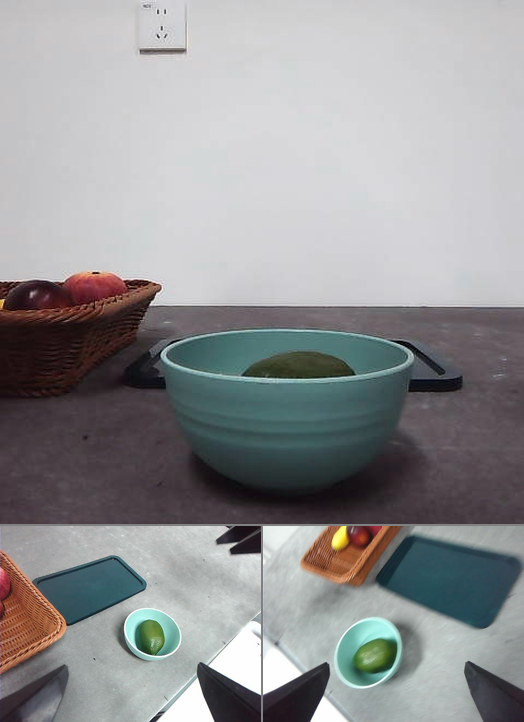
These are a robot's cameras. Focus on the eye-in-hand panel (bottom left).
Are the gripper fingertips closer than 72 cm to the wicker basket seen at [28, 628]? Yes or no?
yes
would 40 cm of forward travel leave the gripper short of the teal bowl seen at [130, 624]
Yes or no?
no
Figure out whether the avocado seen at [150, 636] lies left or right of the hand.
right
